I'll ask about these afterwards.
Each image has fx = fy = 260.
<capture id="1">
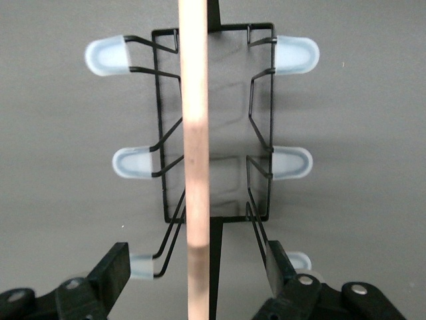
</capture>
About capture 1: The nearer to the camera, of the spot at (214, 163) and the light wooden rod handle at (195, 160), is the light wooden rod handle at (195, 160).
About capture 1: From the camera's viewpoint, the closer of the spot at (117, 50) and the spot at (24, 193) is the spot at (117, 50).
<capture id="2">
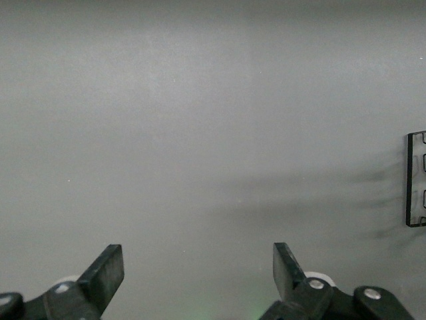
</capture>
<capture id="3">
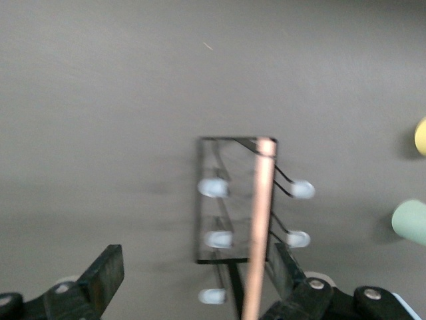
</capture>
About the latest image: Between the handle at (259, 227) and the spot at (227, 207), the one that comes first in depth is the handle at (259, 227).
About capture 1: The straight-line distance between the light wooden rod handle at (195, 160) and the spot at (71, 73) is 9.8 inches.
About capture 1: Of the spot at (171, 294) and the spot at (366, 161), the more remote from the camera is the spot at (171, 294).
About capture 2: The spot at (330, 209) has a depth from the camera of 24.1 inches.
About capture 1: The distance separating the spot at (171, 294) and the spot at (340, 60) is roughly 14.5 inches.
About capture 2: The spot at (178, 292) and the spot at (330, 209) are 16.8 inches apart.
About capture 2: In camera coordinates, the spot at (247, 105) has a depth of 22.3 inches.
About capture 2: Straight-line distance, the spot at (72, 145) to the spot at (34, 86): 5.8 inches.
